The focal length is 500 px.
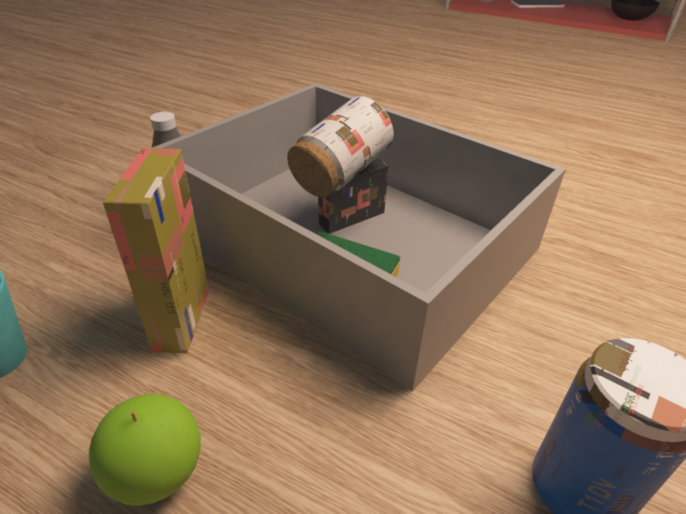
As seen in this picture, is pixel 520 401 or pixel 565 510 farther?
pixel 520 401

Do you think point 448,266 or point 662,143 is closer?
point 448,266

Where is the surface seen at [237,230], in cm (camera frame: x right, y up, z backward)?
(-11.8, 2.9, -56.2)

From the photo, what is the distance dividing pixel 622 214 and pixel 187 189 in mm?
613

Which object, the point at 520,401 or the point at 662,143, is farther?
the point at 662,143

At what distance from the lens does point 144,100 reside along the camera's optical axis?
102.3cm

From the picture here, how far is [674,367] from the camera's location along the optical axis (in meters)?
0.336

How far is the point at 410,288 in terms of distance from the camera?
0.428 m

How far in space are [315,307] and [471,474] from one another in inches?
8.51

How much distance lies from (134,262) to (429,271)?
34.2 centimetres

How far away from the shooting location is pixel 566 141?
3.019 feet

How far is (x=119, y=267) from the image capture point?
2.042 feet

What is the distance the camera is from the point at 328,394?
19.12 inches

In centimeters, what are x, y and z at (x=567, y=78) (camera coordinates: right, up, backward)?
(52.3, 41.7, -117.8)

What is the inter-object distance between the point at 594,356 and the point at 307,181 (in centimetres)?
37.1

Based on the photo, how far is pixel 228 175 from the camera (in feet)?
2.354

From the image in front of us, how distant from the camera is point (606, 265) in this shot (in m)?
0.647

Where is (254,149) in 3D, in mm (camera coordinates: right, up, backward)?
(-129, 157, -735)

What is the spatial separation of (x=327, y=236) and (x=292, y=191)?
6.27 inches

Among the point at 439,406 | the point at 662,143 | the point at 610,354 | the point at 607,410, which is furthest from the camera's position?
the point at 662,143

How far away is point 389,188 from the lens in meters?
0.776

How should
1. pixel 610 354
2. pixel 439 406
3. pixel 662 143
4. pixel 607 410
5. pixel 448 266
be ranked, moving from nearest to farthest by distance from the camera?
pixel 607 410 → pixel 610 354 → pixel 439 406 → pixel 448 266 → pixel 662 143

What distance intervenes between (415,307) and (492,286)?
0.170m
